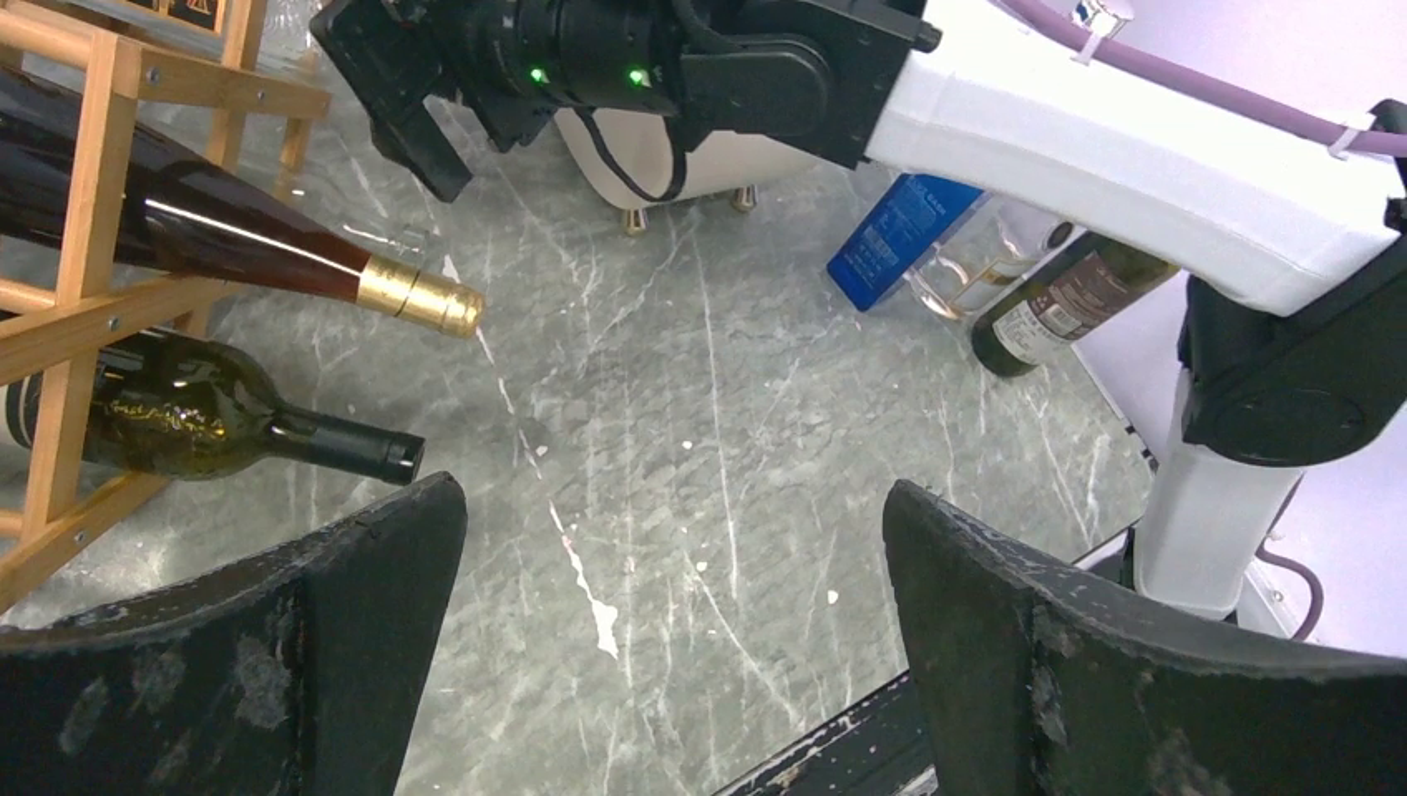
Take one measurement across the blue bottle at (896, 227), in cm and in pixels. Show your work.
Physical size ≈ 5.9 cm
Endpoints: (875, 206), (923, 254)
Apparent size = √((923 − 875)² + (254 − 206)²) = 68 px
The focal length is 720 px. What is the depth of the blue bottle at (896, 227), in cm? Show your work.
Distance from the camera = focal length × physical size ÷ apparent size = 720 × 5.9 ÷ 68 = 62.5 cm
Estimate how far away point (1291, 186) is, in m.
0.247
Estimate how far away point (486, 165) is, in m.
0.610
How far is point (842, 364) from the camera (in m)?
0.653
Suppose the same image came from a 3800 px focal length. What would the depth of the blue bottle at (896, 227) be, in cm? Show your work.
Distance from the camera = focal length × physical size ÷ apparent size = 3800 × 5.9 ÷ 68 = 329.7 cm
